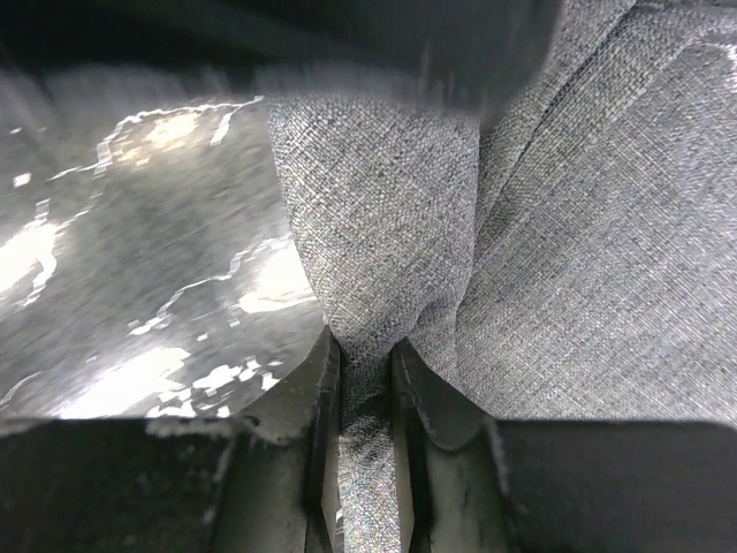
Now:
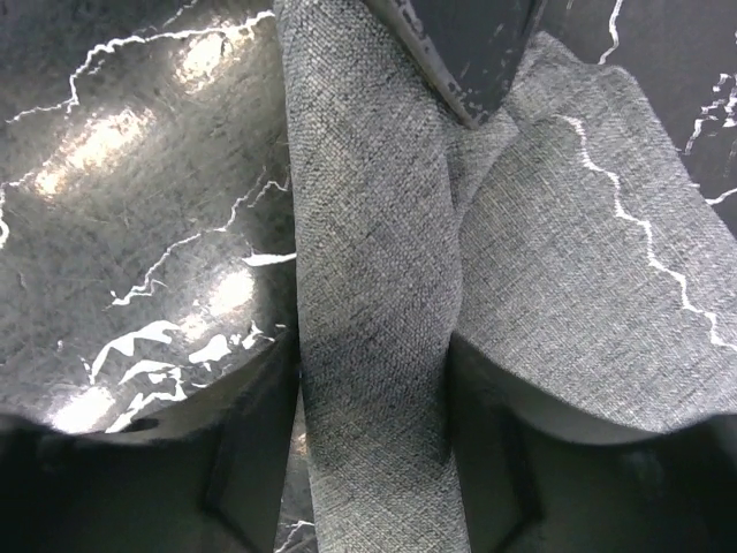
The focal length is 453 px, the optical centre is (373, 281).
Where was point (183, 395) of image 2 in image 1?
[193, 411]
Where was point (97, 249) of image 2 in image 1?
[122, 285]
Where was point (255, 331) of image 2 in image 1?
[254, 365]
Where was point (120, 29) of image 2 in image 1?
[142, 103]
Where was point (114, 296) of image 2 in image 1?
[136, 325]
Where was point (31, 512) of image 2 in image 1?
on the gripper
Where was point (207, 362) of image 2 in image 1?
[213, 387]
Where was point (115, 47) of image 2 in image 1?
[141, 118]
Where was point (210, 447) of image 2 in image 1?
on the gripper
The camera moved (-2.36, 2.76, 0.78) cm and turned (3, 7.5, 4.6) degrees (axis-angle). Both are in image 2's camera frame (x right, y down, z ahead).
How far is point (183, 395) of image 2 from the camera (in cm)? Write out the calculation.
Same point in image 1: (193, 411)
Lens distortion: small
Without the rotation = (193, 411) rotated by (-3, -7.5, -4.6) degrees = (129, 464)
Shift in y = 464 - 395 = 69 px
Pixels from centre = 464 - 281 = 183 px
Depth = (focal length * move down - pixels from centre * move ahead) / shift = (453 * 2.76 - 183 * 0.78) / 69 = (1250.28 - 142.74) / 69 = 1107.54 / 69 = 16.1 cm
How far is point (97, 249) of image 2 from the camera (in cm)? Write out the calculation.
Same point in image 1: (122, 285)
Lens distortion: small
Without the rotation = (122, 285) rotated by (-3, -7.5, -4.6) degrees = (39, 335)
Shift in y = 335 - 249 = 86 px
Pixels from centre = 335 - 281 = 54 px
Depth = (focal length * move down - pixels from centre * move ahead) / shift = (453 * 2.76 - 54 * 0.78) / 86 = (1250.28 - 42.12) / 86 = 1208.16 / 86 = 14.0 cm
